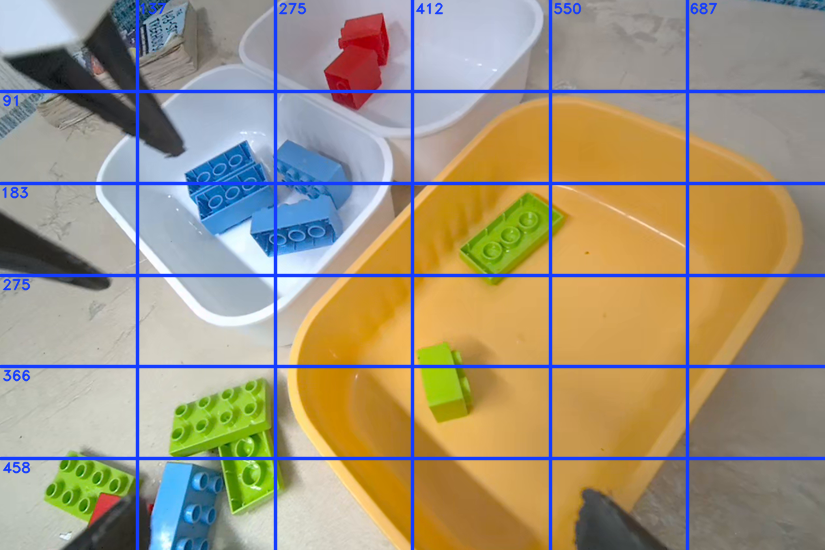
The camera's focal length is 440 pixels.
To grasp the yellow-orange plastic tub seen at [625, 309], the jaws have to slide right.
